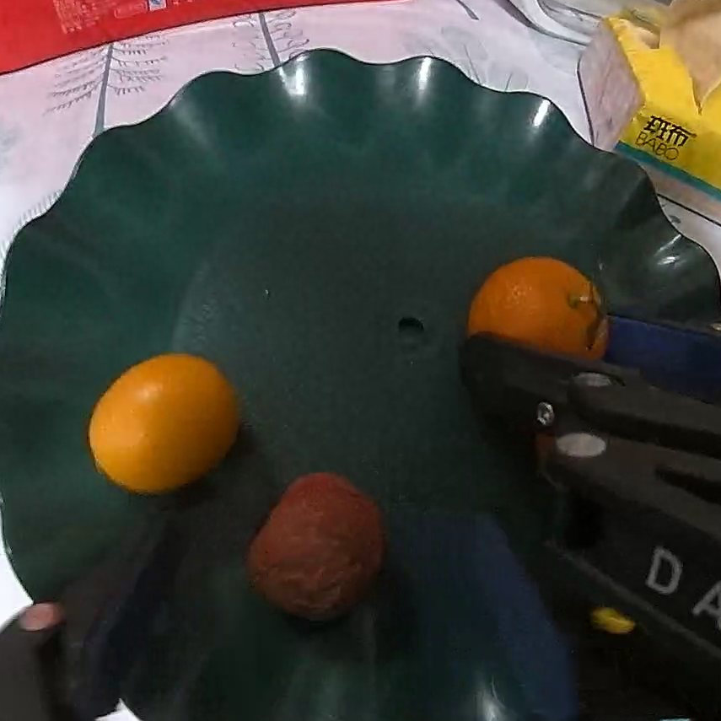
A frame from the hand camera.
Prompt: Please tell me the depth of the rough brown round fruit at (315, 546) as seen from the camera. Answer in millimetres. A rough figure will do. Reply in plain English.
Response: The rough brown round fruit at (315, 546) appears at a camera distance of 101 mm.

Prompt: How wide should I open the fingers to get around the rough brown round fruit at (315, 546), in millimetres? A rough figure will do. Reply in plain English.
Response: A gripper closing on the rough brown round fruit at (315, 546) needs an opening of about 26 mm.

